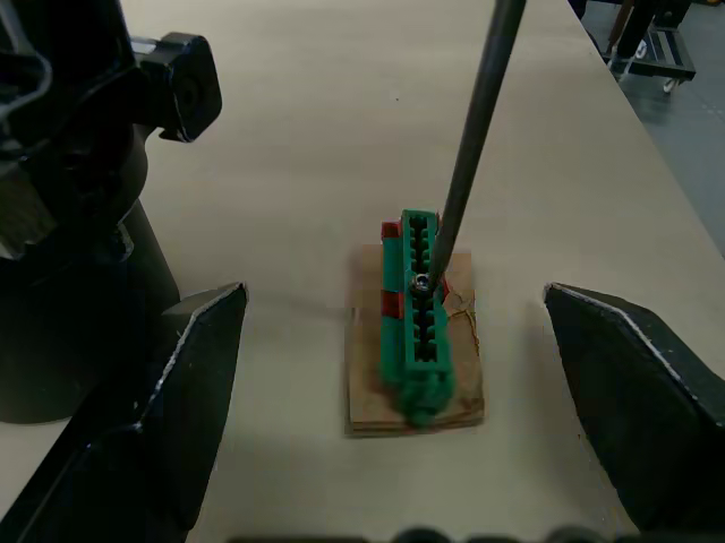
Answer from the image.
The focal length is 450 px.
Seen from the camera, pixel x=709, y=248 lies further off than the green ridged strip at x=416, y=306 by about 2.5 cm.
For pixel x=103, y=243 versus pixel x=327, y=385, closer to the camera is pixel x=103, y=243.
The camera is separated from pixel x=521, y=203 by 12.8 cm.
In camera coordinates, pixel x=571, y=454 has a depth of 8.4 cm.
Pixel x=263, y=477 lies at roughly 7.9 cm from the camera.
